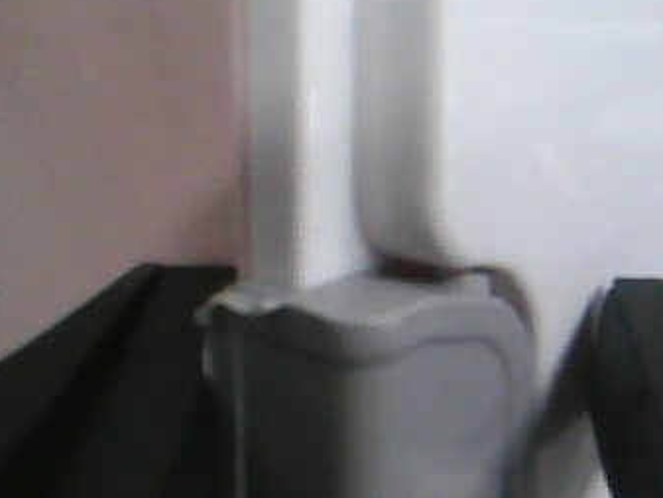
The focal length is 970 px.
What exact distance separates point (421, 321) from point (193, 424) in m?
0.022

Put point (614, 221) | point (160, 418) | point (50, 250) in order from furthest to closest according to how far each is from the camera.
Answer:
1. point (50, 250)
2. point (614, 221)
3. point (160, 418)

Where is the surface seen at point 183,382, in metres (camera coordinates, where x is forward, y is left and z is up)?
(0.091, 0.013, -0.012)

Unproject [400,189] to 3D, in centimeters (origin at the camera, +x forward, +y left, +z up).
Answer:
(9.1, -0.6, 0.6)

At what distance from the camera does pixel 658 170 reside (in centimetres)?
11.6

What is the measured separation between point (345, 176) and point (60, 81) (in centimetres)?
5.1

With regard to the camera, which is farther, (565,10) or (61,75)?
(61,75)

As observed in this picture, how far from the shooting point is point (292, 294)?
0.092 meters

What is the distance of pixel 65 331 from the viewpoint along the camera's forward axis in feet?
0.318

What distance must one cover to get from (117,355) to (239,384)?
0.013 meters

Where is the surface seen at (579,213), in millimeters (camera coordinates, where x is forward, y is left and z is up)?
(105, -27, 4)

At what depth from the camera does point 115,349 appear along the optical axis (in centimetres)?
9.6

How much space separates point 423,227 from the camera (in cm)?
9.2

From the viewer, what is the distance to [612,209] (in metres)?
0.111

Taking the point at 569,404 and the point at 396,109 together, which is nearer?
the point at 396,109

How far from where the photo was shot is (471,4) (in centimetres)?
8.7

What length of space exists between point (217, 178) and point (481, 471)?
0.130ft

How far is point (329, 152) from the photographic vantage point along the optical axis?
0.091 m

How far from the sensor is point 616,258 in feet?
0.374

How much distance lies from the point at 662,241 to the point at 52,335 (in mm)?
73

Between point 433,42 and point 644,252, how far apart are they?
0.047m

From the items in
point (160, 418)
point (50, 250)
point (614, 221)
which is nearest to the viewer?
point (160, 418)

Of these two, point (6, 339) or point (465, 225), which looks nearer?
point (465, 225)
